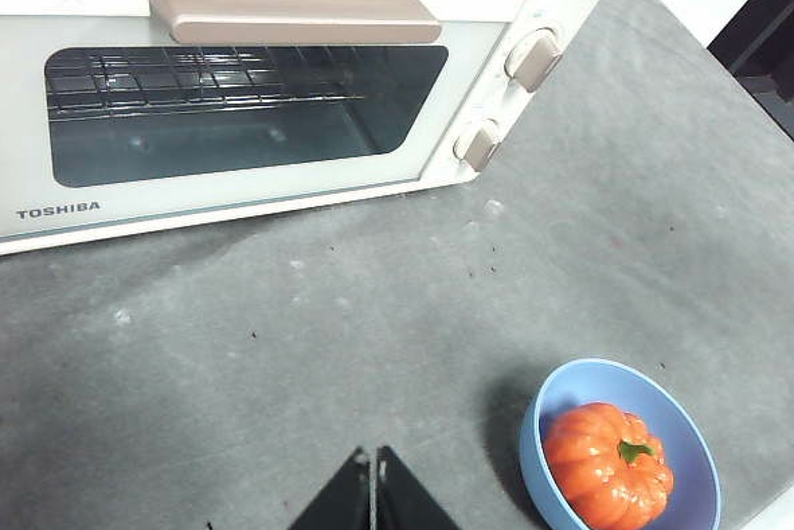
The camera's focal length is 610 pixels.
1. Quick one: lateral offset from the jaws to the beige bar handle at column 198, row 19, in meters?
For the beige bar handle at column 198, row 19: 0.069 meters to the left.
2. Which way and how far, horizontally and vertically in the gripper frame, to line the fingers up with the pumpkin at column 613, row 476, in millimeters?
In the tool frame, pointing the fingers straight at the pumpkin at column 613, row 476 calls for a shift of 143 millimeters to the right and 147 millimeters down.
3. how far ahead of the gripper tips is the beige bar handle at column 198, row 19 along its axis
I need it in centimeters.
The beige bar handle at column 198, row 19 is 15.9 centimeters ahead.
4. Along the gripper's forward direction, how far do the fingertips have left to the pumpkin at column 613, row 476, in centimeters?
That'd be 20.8 centimeters.
